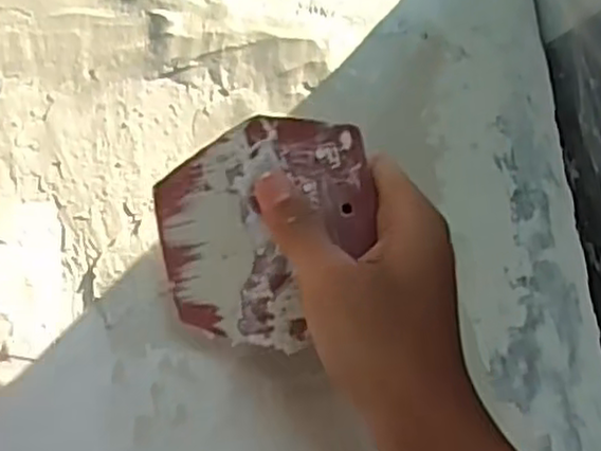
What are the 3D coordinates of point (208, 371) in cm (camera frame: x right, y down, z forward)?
(-4.2, 6.7, 34.4)

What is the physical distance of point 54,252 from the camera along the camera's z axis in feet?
1.08

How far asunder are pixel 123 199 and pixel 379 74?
0.537 feet

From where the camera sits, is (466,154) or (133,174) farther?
(466,154)

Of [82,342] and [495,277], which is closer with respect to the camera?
[82,342]

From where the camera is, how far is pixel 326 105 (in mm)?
403

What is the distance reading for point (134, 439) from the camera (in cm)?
32.5

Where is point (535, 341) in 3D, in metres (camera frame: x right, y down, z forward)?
(0.130, 0.064, 0.422)

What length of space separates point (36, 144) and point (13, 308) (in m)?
0.07

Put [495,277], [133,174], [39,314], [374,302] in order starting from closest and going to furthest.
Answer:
[374,302] < [39,314] < [133,174] < [495,277]

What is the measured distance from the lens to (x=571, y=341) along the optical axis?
42.9cm

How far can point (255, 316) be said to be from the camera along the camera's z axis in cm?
32.5

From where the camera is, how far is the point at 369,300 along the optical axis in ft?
0.92

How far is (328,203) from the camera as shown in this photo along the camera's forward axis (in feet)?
1.06

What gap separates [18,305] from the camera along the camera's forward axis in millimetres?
317

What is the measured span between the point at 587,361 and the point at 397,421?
20.4cm

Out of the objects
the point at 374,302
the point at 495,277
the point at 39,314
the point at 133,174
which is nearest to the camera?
the point at 374,302

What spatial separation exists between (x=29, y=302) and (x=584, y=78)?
344 mm

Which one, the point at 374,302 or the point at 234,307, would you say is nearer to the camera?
the point at 374,302

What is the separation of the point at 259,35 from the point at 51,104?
115 mm

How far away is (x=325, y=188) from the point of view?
32.5cm

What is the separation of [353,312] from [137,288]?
0.11 metres

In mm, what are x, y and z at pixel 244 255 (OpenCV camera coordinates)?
(-24, 13, 326)
